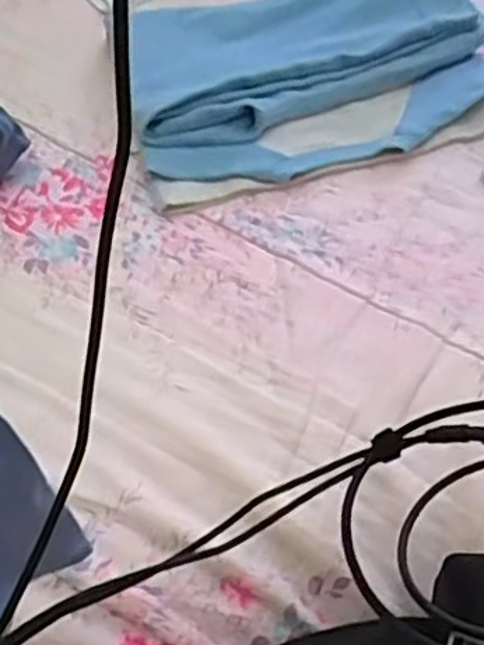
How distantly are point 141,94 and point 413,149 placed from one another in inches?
9.13

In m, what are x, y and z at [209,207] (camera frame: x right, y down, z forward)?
(-0.027, -0.094, 0.692)

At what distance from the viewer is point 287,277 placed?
0.651 m

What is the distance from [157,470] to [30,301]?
0.170 meters

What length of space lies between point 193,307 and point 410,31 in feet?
1.090

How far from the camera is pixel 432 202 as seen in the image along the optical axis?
2.291ft

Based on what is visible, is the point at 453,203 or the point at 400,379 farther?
the point at 453,203

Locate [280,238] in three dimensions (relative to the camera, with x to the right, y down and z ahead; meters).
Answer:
(0.030, -0.066, 0.673)

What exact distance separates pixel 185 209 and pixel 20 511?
325 mm

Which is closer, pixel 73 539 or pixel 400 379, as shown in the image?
pixel 73 539

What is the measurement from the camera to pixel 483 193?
70.6cm

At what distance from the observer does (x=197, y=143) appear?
0.705 metres

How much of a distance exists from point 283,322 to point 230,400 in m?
0.076

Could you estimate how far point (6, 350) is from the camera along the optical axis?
609mm

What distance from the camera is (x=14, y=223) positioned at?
2.221 ft

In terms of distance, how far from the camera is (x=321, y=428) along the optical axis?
584 millimetres

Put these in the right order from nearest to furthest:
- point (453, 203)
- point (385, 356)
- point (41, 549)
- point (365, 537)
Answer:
point (41, 549)
point (365, 537)
point (385, 356)
point (453, 203)

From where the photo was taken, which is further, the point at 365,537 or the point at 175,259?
the point at 175,259

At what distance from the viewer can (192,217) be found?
2.245ft

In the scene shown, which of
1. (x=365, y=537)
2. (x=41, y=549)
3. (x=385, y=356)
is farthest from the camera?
(x=385, y=356)

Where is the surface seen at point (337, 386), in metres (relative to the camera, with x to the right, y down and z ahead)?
(0.068, 0.046, 0.601)

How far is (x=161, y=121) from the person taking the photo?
702 mm

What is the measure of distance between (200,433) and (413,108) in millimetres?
352
